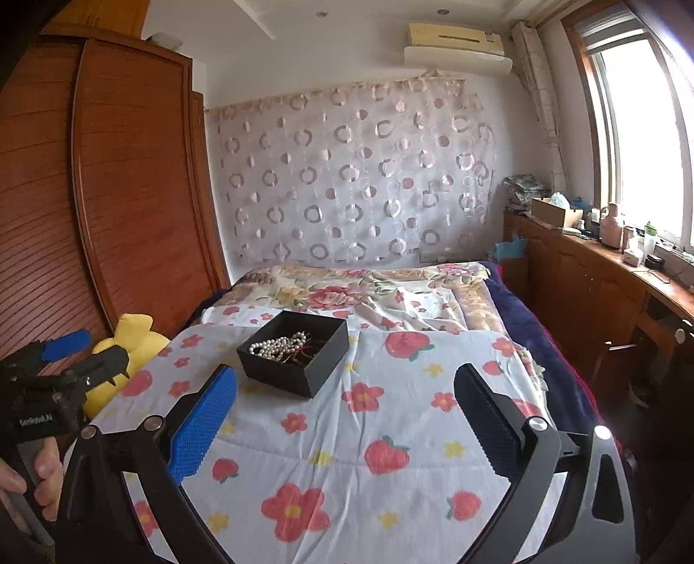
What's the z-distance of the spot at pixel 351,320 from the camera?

1.04 m

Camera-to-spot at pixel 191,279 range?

1.19 m

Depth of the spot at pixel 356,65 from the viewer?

1.54 m

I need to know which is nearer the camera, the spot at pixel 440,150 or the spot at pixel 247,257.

the spot at pixel 440,150

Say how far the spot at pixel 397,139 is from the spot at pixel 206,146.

1.64 m

